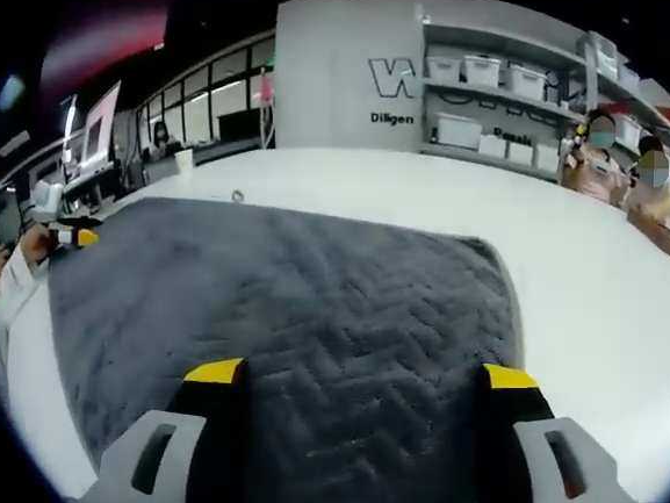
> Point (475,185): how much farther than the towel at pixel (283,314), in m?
Around 0.31 m.
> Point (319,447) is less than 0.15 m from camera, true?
Yes.
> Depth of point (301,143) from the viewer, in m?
Around 2.70 m.
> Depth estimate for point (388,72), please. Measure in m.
Around 2.02 m.
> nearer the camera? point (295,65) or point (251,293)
Point (251,293).
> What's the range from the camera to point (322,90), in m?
Around 2.32 m.
